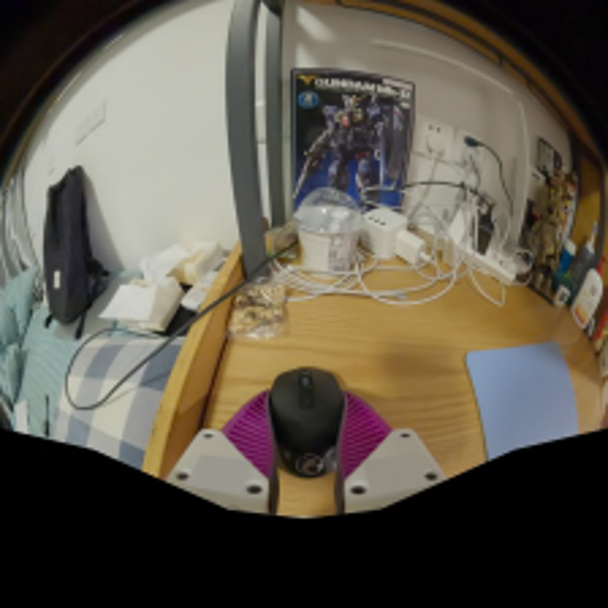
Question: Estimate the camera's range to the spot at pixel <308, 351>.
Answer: About 245 millimetres

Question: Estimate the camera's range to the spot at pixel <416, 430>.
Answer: About 175 millimetres

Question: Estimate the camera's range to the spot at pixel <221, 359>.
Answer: About 238 millimetres

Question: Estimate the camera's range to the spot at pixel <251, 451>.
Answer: About 88 millimetres

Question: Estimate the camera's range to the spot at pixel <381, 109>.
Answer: About 253 millimetres

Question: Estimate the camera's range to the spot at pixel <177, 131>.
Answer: About 346 millimetres

